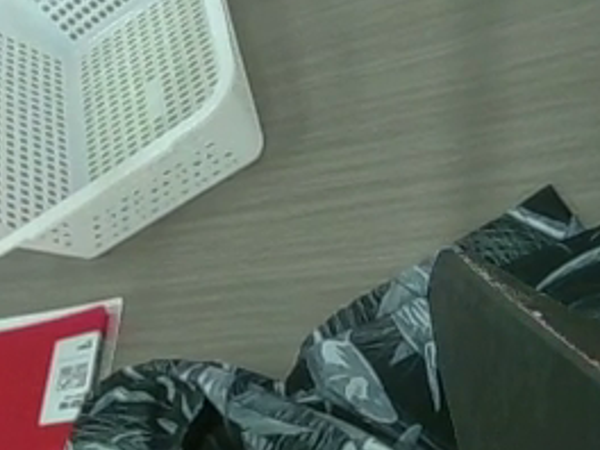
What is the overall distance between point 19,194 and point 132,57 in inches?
7.61

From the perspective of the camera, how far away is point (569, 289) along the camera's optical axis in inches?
20.19

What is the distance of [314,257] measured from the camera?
0.63 metres

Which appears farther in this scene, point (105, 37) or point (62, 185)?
point (105, 37)

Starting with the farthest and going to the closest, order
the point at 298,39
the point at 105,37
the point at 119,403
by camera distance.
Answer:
the point at 105,37 > the point at 298,39 > the point at 119,403

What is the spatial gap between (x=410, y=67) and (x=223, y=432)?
1.012 ft

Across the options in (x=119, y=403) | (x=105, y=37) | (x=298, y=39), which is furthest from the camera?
(x=105, y=37)

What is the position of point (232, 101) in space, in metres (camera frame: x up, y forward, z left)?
(0.088, 0.626, 0.048)

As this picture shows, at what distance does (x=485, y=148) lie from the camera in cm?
59.8

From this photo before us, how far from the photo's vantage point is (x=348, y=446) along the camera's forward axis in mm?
483

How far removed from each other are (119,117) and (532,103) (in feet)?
1.29

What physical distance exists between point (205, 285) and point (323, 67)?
0.20m

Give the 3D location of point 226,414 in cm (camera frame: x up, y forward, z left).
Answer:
(-10.5, 50.1, 4.2)

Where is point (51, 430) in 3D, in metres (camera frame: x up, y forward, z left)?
(-0.160, 0.685, 0.194)

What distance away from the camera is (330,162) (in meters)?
0.66

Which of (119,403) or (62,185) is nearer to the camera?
(119,403)

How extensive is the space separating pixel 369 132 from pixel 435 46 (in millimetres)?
80

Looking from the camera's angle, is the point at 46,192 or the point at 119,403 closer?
the point at 119,403

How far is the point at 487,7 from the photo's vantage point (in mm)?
649

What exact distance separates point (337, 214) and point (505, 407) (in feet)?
1.70

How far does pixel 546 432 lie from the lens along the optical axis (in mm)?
107

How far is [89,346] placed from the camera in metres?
0.70

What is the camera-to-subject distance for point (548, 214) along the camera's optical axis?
548 mm
